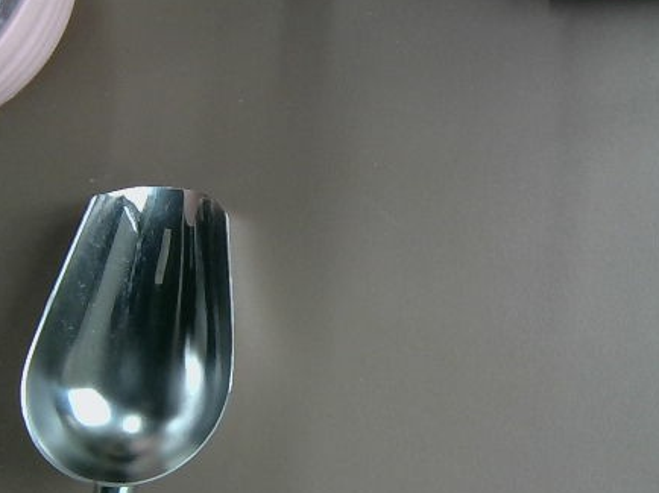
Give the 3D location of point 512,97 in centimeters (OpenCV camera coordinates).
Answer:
(9.8, -8.0, 37.0)

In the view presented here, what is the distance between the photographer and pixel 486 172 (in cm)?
36.8

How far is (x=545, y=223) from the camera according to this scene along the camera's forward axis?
1.192 feet

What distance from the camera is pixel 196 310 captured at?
35.7 cm

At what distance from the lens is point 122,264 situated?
1.187 ft

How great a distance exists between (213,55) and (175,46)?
0.021 meters

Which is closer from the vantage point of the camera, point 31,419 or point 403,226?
point 31,419

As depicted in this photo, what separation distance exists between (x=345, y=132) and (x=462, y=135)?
62mm

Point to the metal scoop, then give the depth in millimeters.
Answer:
(134,335), 357 millimeters

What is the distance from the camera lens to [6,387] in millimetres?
380

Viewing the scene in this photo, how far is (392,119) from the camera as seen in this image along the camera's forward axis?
1.228ft

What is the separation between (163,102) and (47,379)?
0.502 feet

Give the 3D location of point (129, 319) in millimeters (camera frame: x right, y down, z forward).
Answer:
(-99, 36, 358)

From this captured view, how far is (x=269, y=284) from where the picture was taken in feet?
1.225

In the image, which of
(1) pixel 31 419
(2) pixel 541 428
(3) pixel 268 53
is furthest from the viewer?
(3) pixel 268 53

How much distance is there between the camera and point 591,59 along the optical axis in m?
0.368

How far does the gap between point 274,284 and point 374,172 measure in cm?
8.0

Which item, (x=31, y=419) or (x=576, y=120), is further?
(x=576, y=120)
